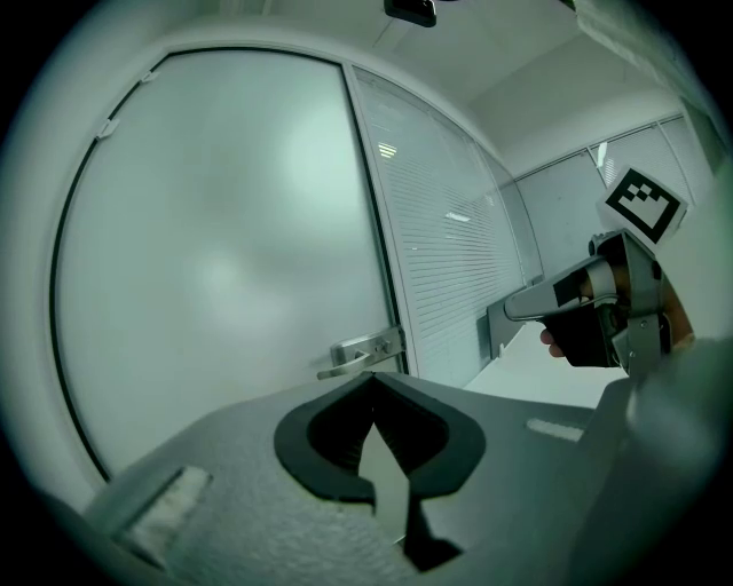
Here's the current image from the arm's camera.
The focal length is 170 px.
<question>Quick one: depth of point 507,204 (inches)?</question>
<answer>around 46.1 inches</answer>
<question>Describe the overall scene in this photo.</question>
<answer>A fisheye view shows a frosted door with a metal lever handle, next to a glass panel with horizontal blinds behind it. A dark gripper is at the bottom of the view, and on the right a person's hand is partly visible around another handheld device with a black-and-white square marker above it. The walls and ceiling are pale.</answer>
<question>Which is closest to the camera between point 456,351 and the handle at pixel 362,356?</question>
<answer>the handle at pixel 362,356</answer>
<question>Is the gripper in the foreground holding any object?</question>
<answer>No, the gripper in the foreground does not appear to be holding any object.</answer>
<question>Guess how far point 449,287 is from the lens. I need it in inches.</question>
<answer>around 22.8 inches</answer>
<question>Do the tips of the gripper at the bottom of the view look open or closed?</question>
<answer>The gripper's tips look closed, meeting at a point.</answer>
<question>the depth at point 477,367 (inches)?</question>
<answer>around 24.3 inches</answer>
